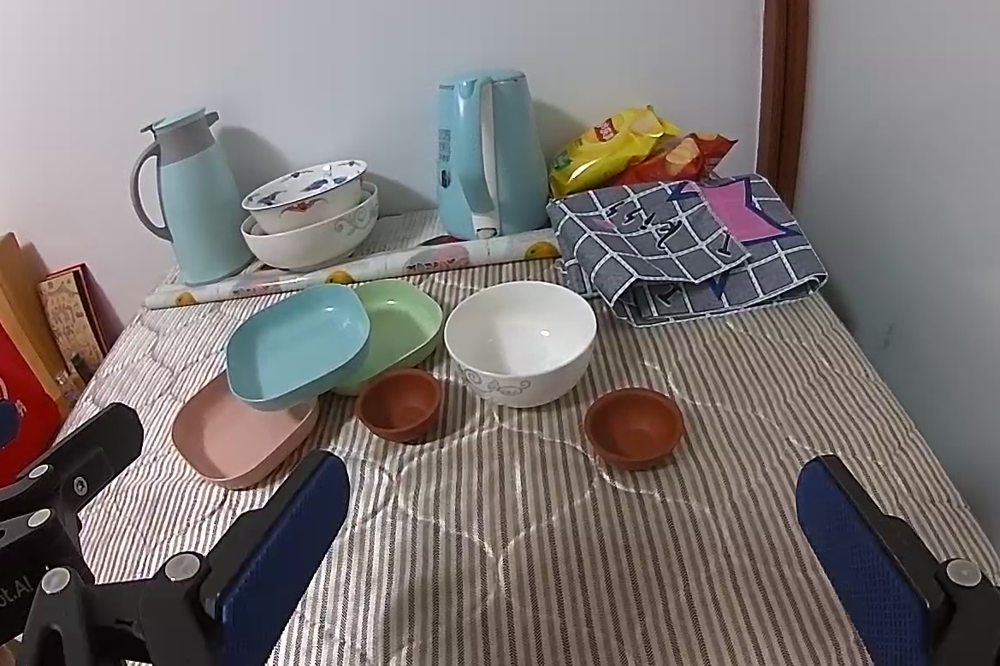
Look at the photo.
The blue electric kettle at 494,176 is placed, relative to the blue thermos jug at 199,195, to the right in this shot.
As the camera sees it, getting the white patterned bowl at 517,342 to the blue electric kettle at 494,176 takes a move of 1.7 in left, 7.1 in up and 5.2 in forward.
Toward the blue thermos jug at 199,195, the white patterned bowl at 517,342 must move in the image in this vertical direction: up.
